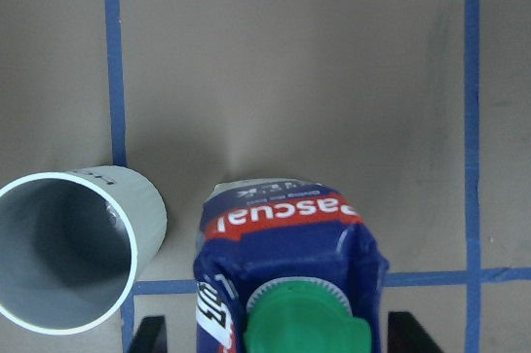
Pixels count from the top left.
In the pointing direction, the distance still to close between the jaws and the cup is 15 cm.
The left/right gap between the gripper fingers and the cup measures 14 cm to the left.
